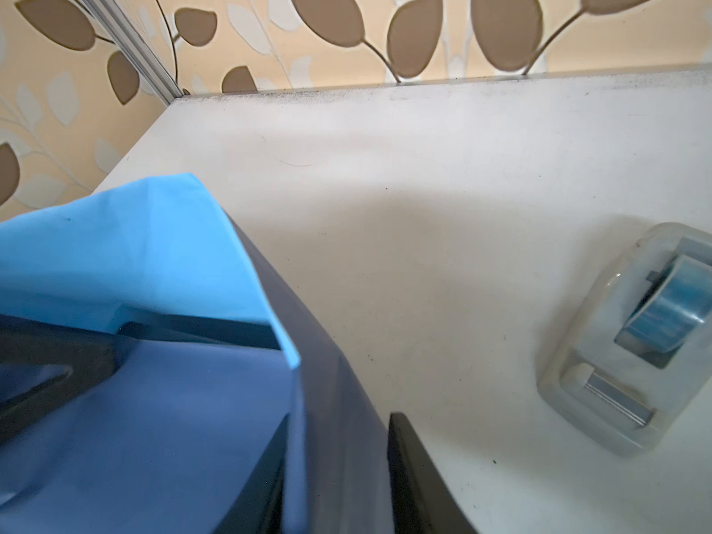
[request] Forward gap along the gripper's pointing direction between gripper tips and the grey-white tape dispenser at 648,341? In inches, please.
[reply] The approach depth from the fingertips to the grey-white tape dispenser at 648,341 is about 2.4 in.
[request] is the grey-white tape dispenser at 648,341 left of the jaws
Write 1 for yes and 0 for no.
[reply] 0
